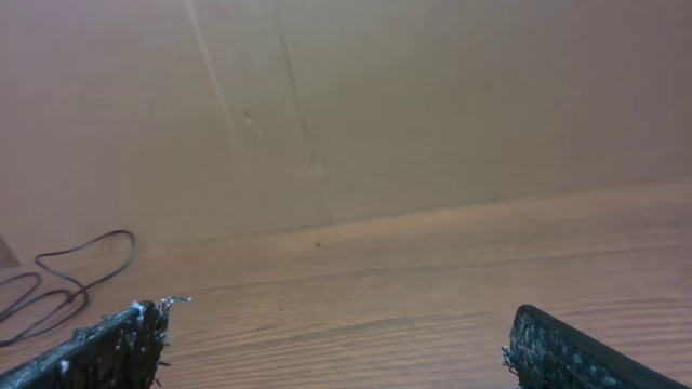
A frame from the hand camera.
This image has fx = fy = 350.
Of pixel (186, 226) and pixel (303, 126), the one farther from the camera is pixel (186, 226).
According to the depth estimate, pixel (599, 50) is 489 mm from the camera.
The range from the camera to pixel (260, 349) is 418 mm.
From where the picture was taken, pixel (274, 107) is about 601 mm away.
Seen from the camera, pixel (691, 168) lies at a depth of 530 mm.
